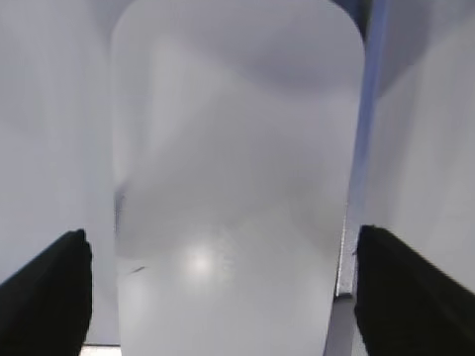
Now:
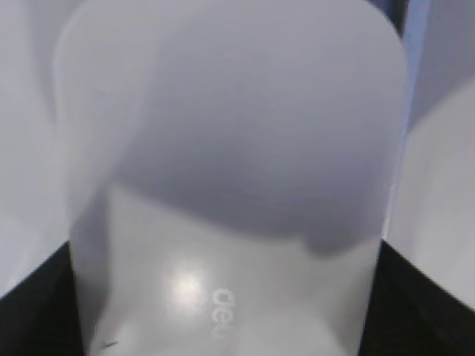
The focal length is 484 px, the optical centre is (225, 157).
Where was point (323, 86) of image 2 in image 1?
[305, 62]
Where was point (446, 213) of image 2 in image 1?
[420, 193]
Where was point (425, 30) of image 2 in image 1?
[393, 36]
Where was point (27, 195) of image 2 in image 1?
[70, 168]
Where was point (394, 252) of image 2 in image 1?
on the gripper
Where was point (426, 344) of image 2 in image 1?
on the gripper
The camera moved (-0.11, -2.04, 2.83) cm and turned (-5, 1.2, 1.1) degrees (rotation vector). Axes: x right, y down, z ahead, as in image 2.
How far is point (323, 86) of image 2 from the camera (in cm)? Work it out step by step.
Match in image 1: (305, 62)
Lens distortion: small
With the camera's turn undone = (305, 62) rotated by (5, -1.2, -1.1) degrees = (294, 16)
Parallax in y = 16 - 86 = -70 px
Pixels from centre = 16 - 157 = -141 px
Depth = (focal length · move down - pixels from centre · move ahead) / parallax = (484 · (-2.04) - (-141) · 2.83) / (-70) = (-987.36 - (-399.03)) / (-70) = -588.33 / (-70) = 8.4 cm
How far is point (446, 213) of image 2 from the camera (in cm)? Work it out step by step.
Match in image 1: (420, 193)
Lens distortion: small
With the camera's turn undone = (420, 193) rotated by (5, -1.2, -1.1) degrees = (408, 147)
Parallax in y = 147 - 213 = -66 px
Pixels from centre = 147 - 157 = -10 px
Depth = (focal length · move down - pixels from centre · move ahead) / parallax = (484 · (-2.04) - (-10) · 2.83) / (-66) = (-987.36 - (-28.3)) / (-66) = -959.06 / (-66) = 14.5 cm
